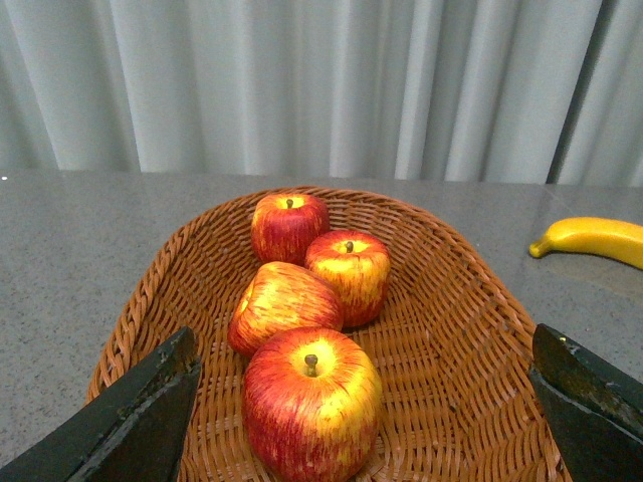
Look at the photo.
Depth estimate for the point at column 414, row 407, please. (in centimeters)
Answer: 24.7 cm.
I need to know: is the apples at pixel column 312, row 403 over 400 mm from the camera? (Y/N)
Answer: N.
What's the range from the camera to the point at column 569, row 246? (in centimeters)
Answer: 43.5 cm.
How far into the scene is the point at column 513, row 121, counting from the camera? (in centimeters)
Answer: 61.5 cm.
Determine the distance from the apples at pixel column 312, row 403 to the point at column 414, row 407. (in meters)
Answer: 0.100 m.
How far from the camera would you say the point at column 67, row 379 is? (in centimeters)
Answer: 27.5 cm.
